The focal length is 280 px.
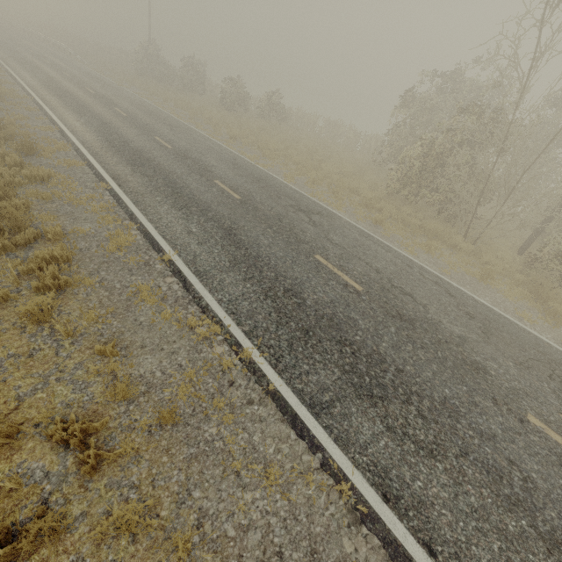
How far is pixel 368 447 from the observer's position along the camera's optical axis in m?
4.37

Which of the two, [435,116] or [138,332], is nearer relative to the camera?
[138,332]

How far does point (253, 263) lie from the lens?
7496 mm

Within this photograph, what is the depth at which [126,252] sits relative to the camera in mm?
7148

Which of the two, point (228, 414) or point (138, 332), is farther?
point (138, 332)

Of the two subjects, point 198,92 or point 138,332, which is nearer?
point 138,332

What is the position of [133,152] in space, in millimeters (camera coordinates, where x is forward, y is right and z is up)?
(12148, -6359, 5562)

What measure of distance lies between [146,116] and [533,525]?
2264cm

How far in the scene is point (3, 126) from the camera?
1166cm

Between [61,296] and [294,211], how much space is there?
25.3ft

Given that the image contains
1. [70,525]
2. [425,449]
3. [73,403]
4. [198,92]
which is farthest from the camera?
[198,92]

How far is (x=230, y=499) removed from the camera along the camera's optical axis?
3.66 m

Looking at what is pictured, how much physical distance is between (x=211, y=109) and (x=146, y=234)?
21.2 meters

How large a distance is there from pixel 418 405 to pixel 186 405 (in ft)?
13.3

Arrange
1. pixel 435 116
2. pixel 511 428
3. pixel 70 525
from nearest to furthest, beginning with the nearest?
pixel 70 525 < pixel 511 428 < pixel 435 116

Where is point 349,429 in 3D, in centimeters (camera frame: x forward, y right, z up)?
(453, 110, -240)

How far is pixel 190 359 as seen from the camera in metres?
5.14

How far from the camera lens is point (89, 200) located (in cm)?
873

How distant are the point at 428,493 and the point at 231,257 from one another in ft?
20.1

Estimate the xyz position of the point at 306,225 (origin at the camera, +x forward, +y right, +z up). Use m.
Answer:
(10.00, 0.89, 1.98)

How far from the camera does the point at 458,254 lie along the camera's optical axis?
11648mm
